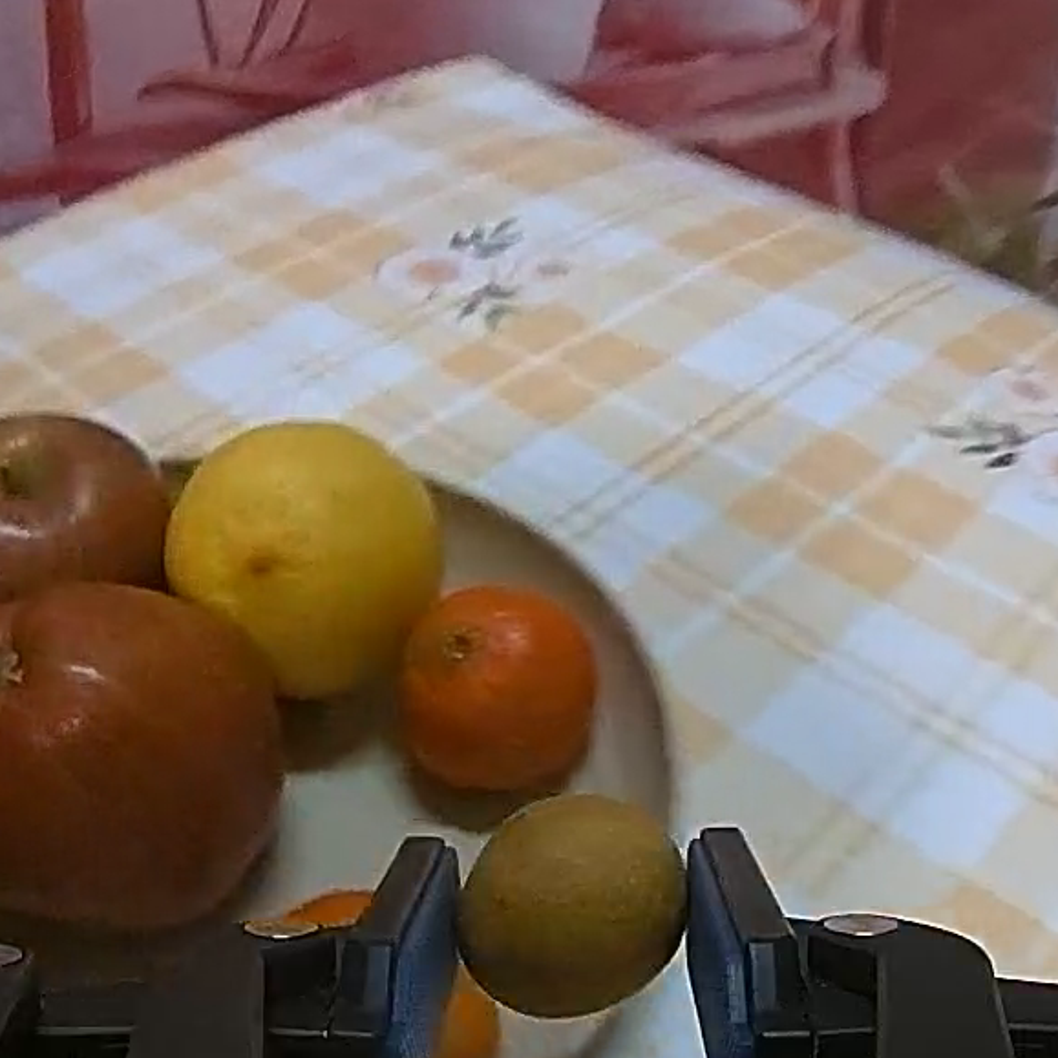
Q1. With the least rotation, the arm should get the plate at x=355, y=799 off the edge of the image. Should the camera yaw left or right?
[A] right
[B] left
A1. A

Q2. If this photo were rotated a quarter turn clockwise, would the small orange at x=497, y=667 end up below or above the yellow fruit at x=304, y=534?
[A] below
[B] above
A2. A

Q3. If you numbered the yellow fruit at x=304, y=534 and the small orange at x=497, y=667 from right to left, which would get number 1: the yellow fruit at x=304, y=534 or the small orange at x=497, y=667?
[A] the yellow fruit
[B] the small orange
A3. B

